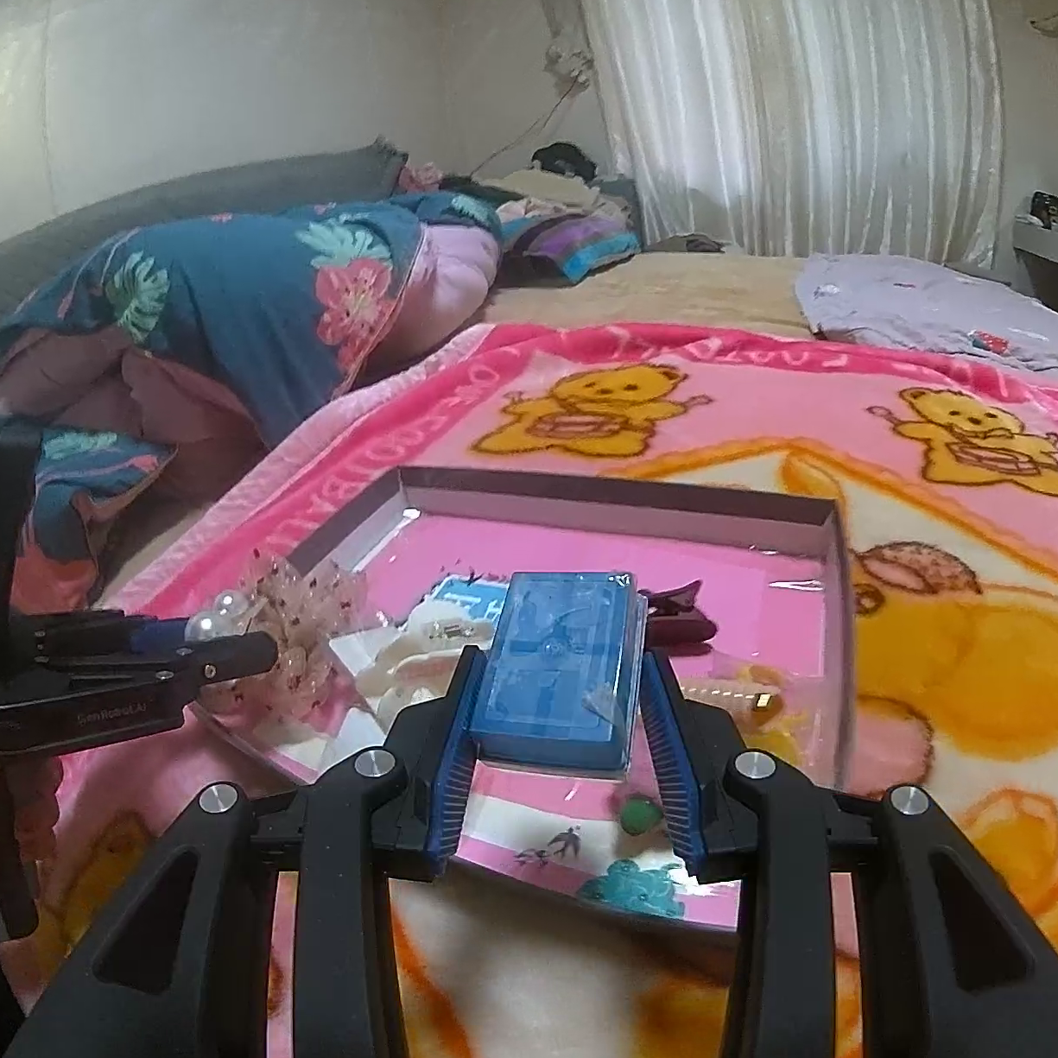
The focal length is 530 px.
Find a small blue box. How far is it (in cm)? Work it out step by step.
Pixel: (560, 683)
Edges: (488, 661), (638, 677)
Size in pixels = √((638 - 488)² + (677 - 661)²) = 151 px
Real size ≈ 3.2 cm
Depth = focal length · real size / size in pixels = 530 · 3.2 / 151 = 11.2 cm
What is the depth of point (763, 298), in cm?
85.8
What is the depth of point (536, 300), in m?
1.060
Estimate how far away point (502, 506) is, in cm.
35.7
